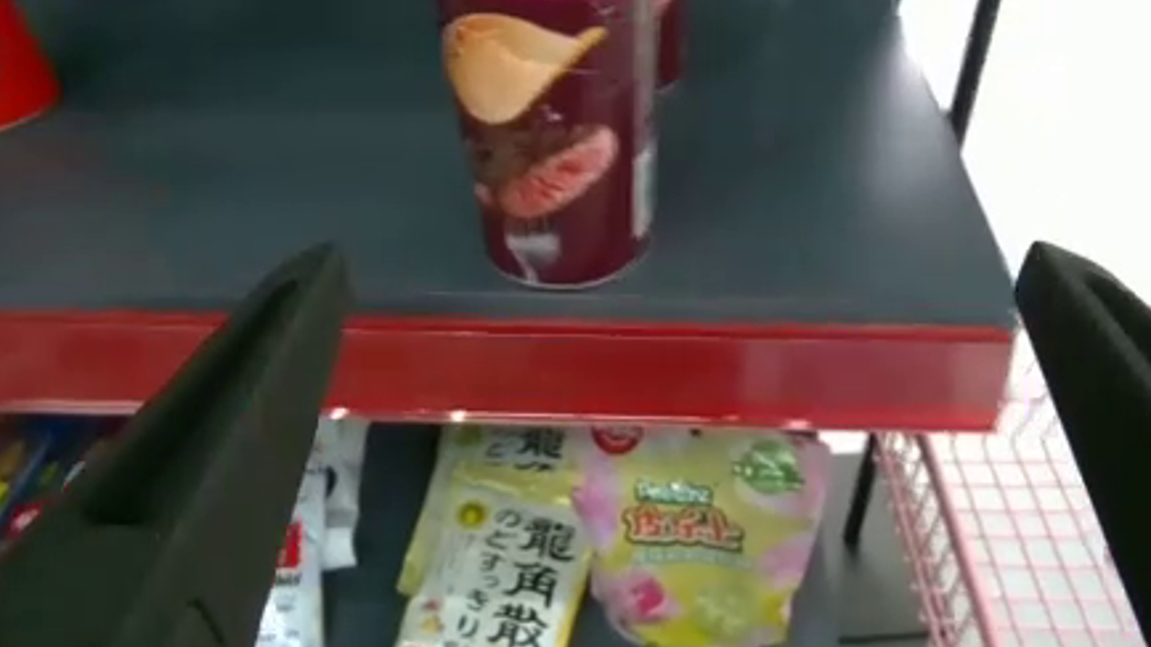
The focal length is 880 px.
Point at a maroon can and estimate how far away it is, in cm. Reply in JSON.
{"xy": [550, 64], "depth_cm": 25.6}
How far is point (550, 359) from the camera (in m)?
0.312
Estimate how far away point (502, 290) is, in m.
0.317
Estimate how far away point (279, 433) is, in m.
0.100
